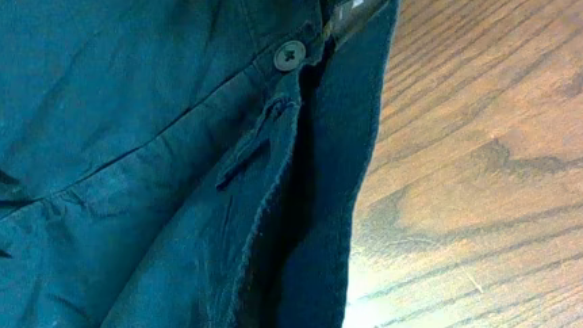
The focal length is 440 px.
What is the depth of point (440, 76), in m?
0.249
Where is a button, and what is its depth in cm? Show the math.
Location: (288, 53)
Opposite edges: (276, 68), (301, 43)
Size in the image = sqrt((301 - 276)^2 + (68 - 43)^2) = 35 px
Real size: about 2.0 cm
Depth = focal length * real size / size in the image = 440 * 2.0 / 35 = 25.1 cm
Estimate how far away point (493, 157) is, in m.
0.251
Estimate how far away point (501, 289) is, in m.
0.262
